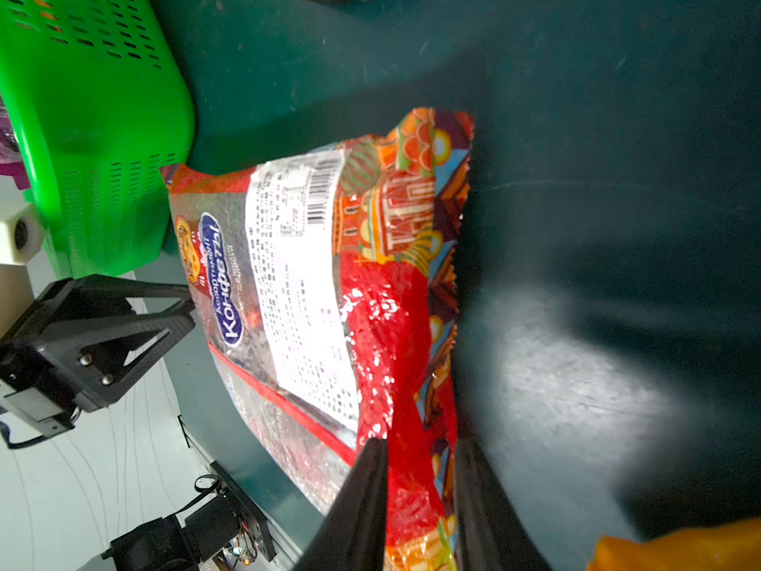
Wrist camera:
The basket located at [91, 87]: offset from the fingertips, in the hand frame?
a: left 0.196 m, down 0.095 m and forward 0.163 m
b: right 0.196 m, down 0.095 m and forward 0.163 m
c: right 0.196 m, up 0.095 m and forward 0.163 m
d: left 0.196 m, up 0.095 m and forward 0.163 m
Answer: d
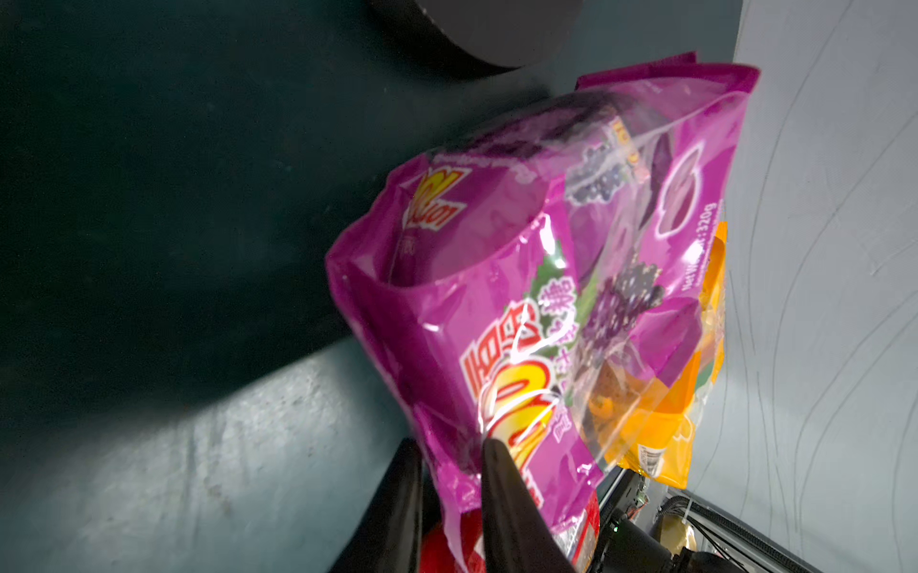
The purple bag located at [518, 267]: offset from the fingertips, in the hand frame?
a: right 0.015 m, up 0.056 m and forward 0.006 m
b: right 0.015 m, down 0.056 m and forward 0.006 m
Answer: a
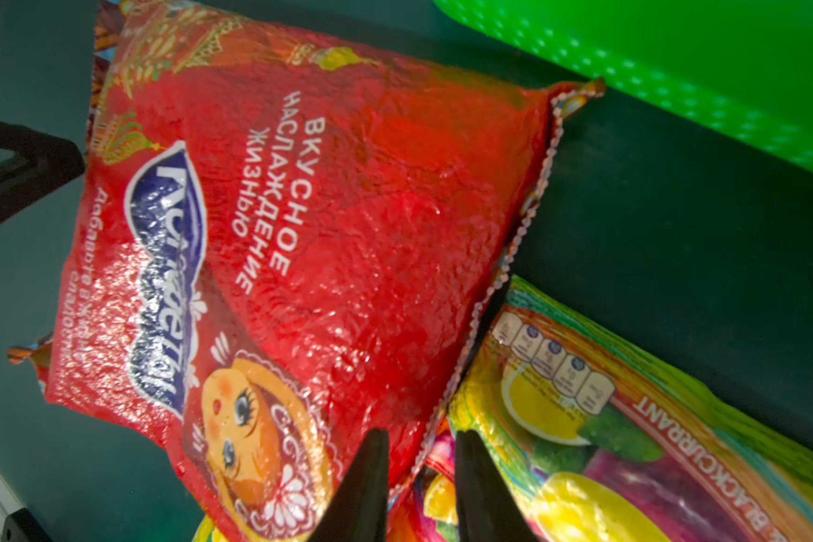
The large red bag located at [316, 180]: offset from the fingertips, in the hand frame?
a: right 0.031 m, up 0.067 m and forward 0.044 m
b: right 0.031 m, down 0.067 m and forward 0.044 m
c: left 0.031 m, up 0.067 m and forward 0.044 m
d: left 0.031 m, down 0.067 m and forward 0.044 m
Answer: c
